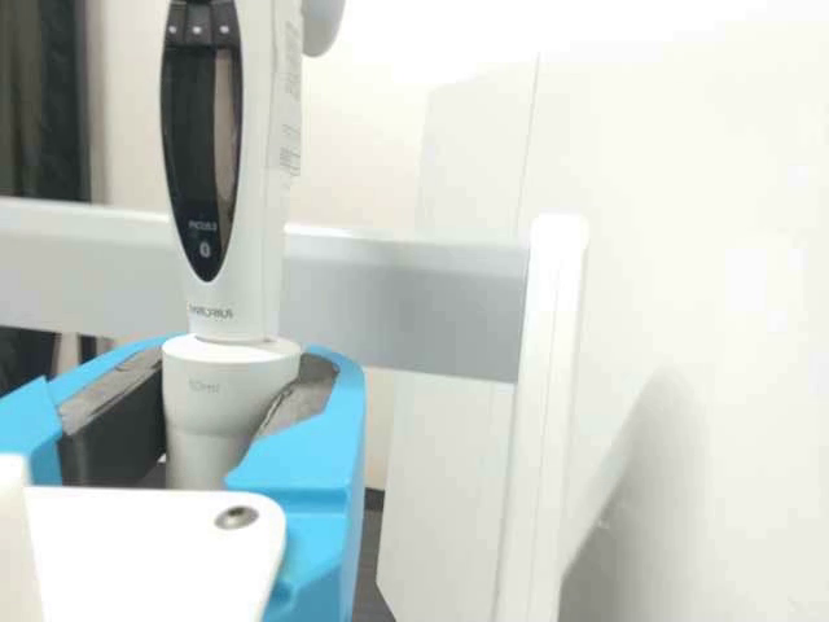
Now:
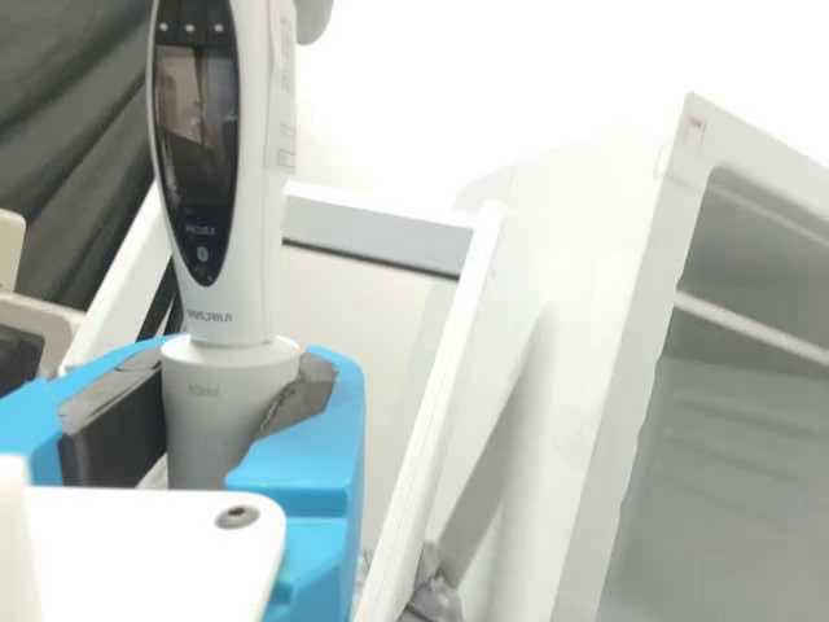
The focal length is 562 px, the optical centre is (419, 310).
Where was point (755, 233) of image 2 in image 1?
out of view
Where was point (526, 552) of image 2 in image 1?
out of view
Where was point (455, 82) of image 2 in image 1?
out of view
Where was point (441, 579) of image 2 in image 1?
out of view
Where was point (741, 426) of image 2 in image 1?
out of view
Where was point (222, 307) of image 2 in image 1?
moved
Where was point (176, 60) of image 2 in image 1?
moved
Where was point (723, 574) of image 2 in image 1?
out of view
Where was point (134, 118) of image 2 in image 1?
out of view
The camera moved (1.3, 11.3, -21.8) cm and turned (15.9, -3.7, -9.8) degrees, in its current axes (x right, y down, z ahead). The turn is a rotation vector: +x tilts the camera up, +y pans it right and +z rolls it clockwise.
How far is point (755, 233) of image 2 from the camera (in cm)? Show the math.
Same point in image 1: out of view, so can't triangulate
Depth by eye ≈ 46.4 cm
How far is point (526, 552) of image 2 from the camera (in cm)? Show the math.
Same point in image 1: out of view, so can't triangulate
Depth by eye ≈ 37.6 cm
